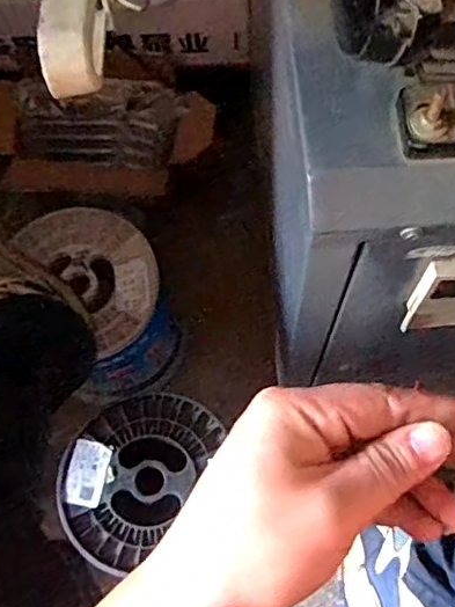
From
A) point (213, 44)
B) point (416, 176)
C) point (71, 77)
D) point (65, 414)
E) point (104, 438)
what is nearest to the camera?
point (71, 77)

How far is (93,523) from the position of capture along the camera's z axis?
717 mm

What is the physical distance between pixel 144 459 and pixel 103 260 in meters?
0.247

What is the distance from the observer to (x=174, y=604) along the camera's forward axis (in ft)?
0.742

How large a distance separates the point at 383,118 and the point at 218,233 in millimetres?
743

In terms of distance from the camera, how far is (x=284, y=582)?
215mm

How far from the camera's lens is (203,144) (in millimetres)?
941

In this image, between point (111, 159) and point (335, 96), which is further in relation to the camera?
point (111, 159)

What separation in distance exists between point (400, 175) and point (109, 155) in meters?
0.667

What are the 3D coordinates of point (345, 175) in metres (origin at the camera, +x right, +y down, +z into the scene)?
(0.059, -0.063, 0.318)

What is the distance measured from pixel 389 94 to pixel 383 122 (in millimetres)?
17

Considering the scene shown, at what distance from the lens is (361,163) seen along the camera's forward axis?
0.318 m

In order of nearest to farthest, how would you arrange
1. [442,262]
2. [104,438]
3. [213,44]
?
[442,262], [104,438], [213,44]

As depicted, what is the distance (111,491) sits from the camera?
72.1 centimetres

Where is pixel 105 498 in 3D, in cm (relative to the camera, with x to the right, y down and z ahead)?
(-13.3, 21.7, 72.0)

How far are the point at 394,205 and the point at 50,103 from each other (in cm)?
68.3

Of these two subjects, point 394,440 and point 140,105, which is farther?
point 140,105

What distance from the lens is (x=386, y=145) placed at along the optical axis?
1.048 ft

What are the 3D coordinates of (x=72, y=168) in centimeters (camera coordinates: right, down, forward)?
(-21.2, -18.6, 92.5)

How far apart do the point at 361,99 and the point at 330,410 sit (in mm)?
173

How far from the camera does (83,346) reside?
2.020 ft

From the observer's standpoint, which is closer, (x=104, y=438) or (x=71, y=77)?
(x=71, y=77)

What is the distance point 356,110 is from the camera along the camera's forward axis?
1.081ft
